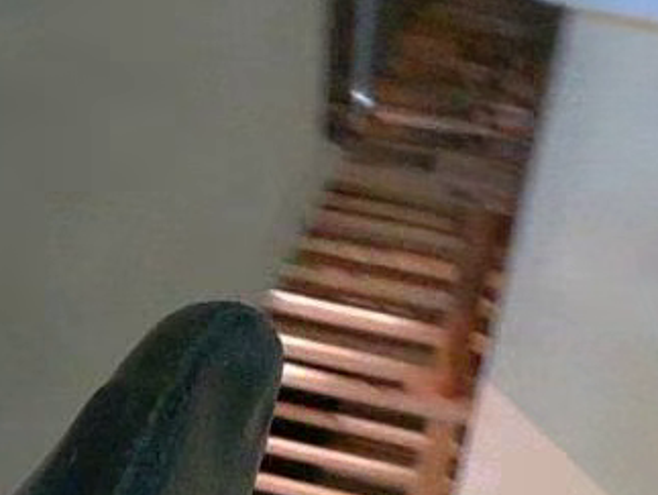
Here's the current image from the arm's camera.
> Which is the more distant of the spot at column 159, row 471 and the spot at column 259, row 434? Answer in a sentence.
The spot at column 259, row 434 is farther.
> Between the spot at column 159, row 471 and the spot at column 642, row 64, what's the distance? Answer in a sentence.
That's roughly 30.6 cm.
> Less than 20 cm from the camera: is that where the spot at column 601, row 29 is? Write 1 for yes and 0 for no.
0
